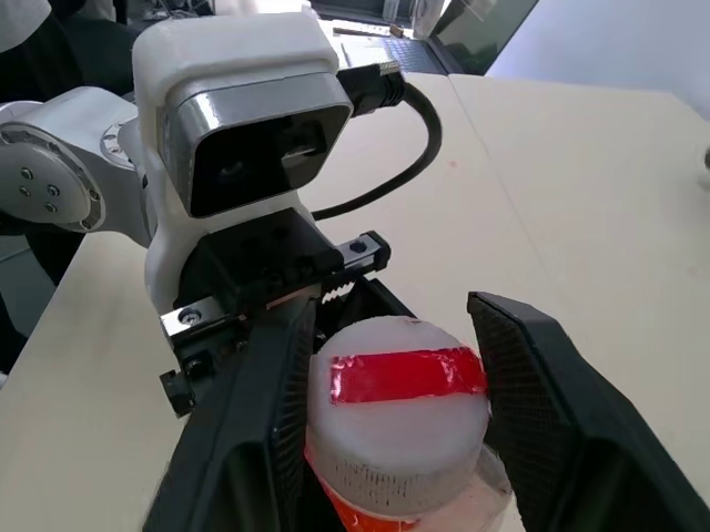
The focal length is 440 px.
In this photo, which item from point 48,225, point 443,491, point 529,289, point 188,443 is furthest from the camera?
point 529,289

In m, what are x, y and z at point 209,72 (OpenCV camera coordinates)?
(-0.030, -0.041, 0.092)

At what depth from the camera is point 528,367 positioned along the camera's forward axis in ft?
0.239

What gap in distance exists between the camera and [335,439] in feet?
0.268

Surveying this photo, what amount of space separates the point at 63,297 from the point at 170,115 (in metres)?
0.260

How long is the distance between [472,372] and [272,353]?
1.67 inches

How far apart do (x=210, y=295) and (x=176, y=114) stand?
2.51 inches

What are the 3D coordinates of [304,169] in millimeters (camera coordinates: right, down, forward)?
(-13, -28, 125)

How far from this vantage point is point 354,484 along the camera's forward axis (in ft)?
0.269

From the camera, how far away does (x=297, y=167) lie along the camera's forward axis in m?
0.122

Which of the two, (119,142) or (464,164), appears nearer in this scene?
(119,142)

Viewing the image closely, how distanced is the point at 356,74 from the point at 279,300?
7.1cm

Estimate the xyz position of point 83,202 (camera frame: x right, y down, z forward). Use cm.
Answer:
(-12.5, -3.0, 20.2)

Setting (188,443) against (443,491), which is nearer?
(188,443)

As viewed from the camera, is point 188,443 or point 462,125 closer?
point 188,443

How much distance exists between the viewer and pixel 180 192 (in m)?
0.111

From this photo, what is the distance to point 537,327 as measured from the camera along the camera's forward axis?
78 millimetres

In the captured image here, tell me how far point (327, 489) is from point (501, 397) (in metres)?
0.041

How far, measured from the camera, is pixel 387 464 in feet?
0.257

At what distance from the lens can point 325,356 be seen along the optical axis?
9.4cm

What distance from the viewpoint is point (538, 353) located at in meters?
0.072

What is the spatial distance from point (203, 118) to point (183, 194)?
0.087 feet

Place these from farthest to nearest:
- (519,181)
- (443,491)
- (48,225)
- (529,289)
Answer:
(519,181)
(529,289)
(48,225)
(443,491)
